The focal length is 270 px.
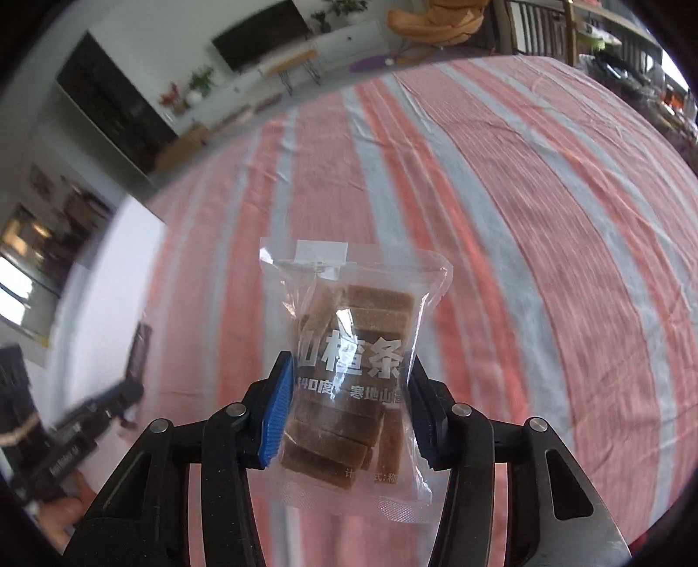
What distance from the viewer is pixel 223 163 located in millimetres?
454

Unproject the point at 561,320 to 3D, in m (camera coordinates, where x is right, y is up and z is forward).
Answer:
(0.155, -0.024, 0.148)

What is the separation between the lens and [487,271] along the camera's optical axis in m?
0.186

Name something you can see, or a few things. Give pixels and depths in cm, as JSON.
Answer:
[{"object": "dark stick", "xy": [139, 348], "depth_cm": 30.0}]

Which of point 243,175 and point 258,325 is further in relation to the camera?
point 243,175

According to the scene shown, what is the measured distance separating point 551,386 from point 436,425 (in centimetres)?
12.9

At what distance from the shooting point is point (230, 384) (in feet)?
0.716

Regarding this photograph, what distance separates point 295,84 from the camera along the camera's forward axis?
6.953 feet

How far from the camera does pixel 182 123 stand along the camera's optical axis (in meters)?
2.231

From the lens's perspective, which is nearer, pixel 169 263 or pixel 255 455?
pixel 255 455

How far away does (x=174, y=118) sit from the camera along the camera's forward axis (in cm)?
221.9

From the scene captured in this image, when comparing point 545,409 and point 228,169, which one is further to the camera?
point 228,169

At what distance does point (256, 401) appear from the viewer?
0.261ft

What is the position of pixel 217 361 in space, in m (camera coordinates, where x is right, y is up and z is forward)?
(-0.126, -0.074, 0.236)

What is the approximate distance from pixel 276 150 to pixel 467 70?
1.299ft

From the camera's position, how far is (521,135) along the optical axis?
0.234m

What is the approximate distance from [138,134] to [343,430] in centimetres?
386.0

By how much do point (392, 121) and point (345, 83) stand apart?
2.048 metres
